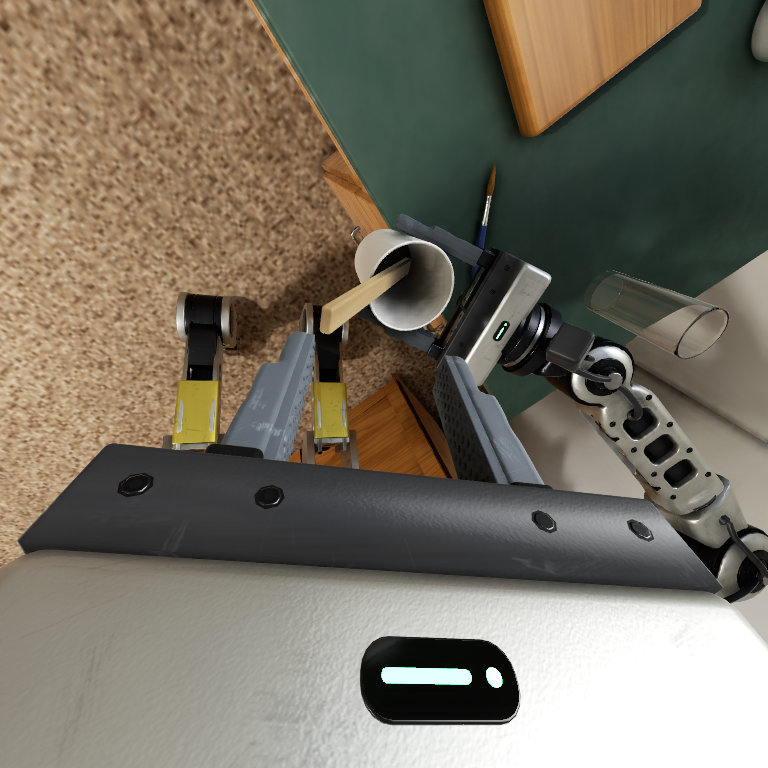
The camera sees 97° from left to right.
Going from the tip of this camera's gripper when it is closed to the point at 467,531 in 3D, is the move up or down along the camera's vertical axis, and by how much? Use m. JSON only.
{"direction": "down", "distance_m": 0.035}

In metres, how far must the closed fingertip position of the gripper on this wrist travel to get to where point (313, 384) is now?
0.551

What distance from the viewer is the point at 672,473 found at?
1.136 feet

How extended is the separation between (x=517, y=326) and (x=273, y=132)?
941mm

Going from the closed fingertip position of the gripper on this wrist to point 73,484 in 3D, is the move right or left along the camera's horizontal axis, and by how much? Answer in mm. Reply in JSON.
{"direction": "left", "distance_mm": 45}

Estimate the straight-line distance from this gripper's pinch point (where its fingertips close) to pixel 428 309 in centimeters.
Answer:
17.0

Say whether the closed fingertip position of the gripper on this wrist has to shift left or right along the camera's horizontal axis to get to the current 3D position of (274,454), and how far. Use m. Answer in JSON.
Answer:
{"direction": "left", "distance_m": 0.024}

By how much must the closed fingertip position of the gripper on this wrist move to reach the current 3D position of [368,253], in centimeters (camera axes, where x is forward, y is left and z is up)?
(13.4, 1.0, 10.1)

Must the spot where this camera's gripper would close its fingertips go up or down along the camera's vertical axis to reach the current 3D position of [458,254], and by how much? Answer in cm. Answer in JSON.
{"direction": "up", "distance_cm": 9.7}

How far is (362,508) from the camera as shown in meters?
0.059

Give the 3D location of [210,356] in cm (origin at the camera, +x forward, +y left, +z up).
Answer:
(64.1, 32.7, 5.2)

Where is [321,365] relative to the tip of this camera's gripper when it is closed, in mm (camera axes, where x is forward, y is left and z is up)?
(554, 127, 29)

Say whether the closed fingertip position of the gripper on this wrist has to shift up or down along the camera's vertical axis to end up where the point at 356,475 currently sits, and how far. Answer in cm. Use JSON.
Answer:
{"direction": "down", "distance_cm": 2.6}

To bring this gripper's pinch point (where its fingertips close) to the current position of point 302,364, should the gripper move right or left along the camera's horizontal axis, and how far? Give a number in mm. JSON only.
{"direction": "left", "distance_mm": 26}

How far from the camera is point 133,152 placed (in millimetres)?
837

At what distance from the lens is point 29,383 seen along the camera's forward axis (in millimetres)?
1070

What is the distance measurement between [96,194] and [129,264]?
6.88 inches

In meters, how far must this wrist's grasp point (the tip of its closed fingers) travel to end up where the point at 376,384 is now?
1.284

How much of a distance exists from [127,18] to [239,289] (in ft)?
1.969

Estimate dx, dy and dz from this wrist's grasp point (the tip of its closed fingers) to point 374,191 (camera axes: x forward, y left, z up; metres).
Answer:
(0.198, 0.007, 0.189)
